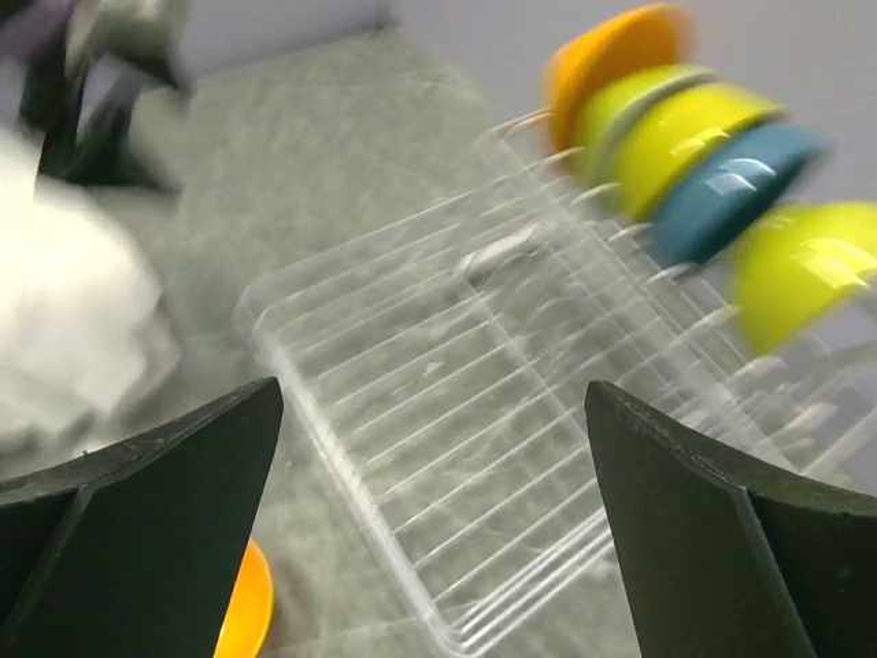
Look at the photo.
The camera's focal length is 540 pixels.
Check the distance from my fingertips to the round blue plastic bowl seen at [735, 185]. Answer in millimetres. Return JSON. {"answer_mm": 237}
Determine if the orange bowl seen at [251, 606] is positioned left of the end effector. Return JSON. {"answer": true}
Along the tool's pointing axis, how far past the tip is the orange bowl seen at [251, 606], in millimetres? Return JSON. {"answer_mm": 7}
